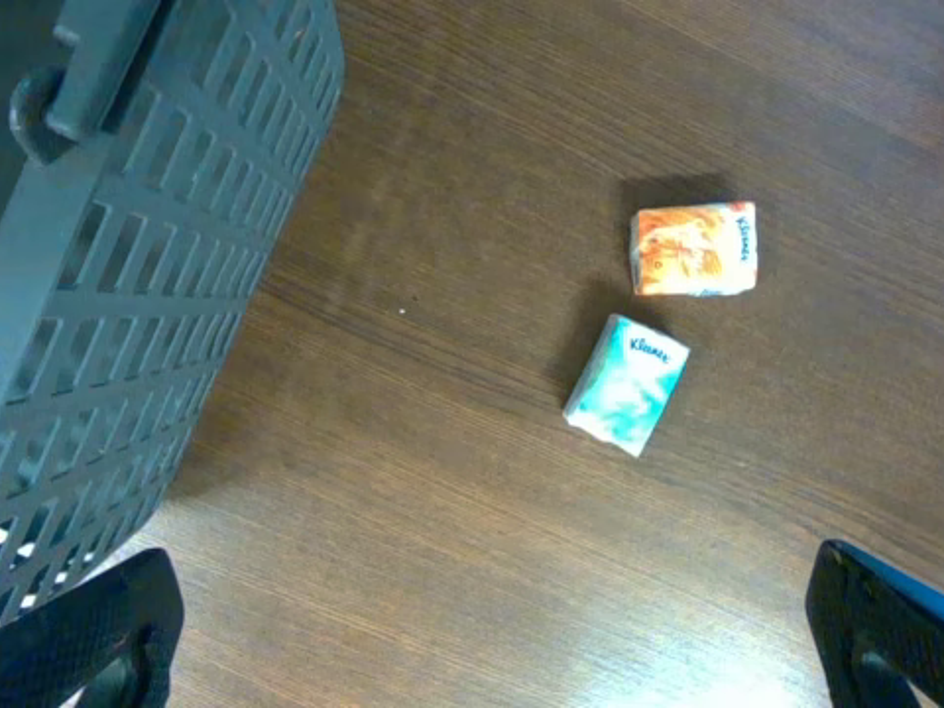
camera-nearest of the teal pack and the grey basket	grey basket
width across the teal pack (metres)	0.05
